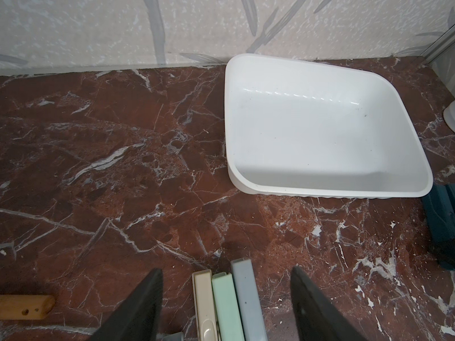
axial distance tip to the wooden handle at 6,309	60 millimetres.
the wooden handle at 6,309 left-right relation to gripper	Left.
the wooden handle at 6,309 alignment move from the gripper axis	Left by 243 millimetres, down by 137 millimetres.
